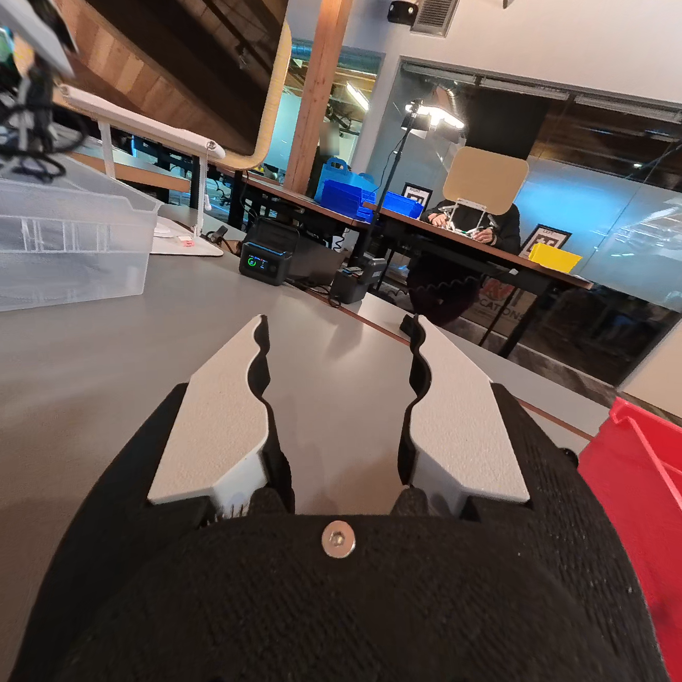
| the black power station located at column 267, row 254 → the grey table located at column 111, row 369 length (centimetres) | 29.8 |
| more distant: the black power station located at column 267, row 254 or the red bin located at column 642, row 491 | black power station |
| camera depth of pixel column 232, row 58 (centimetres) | 42.5 |
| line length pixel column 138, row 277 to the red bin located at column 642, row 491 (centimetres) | 41.8 |
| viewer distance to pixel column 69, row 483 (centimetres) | 14.2 |
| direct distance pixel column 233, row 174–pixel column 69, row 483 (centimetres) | 236.6 |
